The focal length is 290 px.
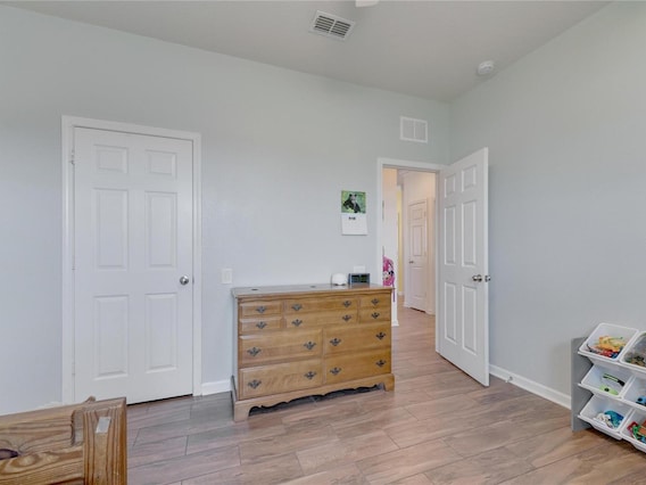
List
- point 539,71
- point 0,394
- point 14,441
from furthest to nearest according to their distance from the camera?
point 539,71 > point 0,394 > point 14,441

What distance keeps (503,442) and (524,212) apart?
1.80m

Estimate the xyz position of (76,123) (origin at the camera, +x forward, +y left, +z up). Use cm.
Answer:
(221, 182, 88)

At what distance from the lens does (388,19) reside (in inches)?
84.3

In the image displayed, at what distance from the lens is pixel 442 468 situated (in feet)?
5.31

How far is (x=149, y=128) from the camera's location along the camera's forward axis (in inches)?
93.1

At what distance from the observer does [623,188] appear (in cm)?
193

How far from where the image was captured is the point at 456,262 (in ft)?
9.69

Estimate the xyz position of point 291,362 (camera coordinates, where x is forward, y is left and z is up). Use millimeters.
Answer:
(2249, 236, -916)

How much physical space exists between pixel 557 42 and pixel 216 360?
3.79 meters

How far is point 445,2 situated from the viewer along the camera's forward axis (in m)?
1.98

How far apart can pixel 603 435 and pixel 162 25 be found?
4206 millimetres

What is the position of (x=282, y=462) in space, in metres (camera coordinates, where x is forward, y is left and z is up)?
(1.67, 0.23, -1.25)

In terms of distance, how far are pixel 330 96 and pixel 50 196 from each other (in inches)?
96.6

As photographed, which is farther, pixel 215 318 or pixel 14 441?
pixel 215 318

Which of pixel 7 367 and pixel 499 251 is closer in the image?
pixel 7 367

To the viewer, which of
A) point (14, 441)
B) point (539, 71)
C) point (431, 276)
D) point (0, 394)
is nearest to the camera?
point (14, 441)

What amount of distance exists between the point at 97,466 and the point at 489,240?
3164 mm

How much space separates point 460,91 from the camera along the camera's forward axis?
3.15 metres

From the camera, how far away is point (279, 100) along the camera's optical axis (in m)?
2.75

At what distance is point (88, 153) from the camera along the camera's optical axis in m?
2.24

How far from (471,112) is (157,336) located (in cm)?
370

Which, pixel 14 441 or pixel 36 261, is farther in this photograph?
pixel 36 261
